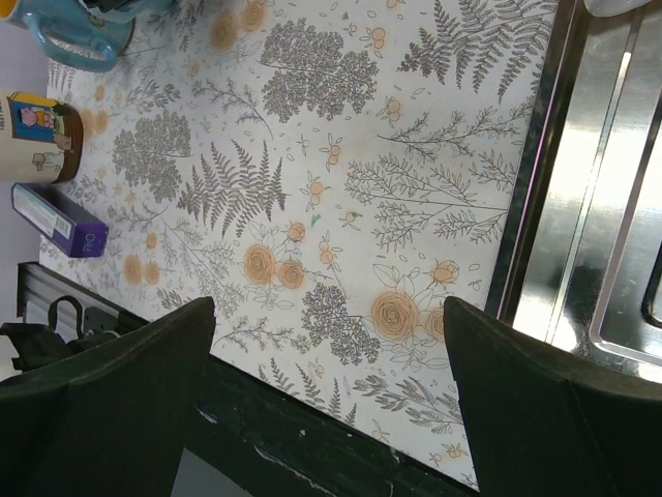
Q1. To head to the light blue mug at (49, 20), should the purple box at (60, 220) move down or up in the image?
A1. up

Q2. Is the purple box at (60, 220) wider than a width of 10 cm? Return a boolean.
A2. False

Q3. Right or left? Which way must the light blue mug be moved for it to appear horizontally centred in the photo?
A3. right

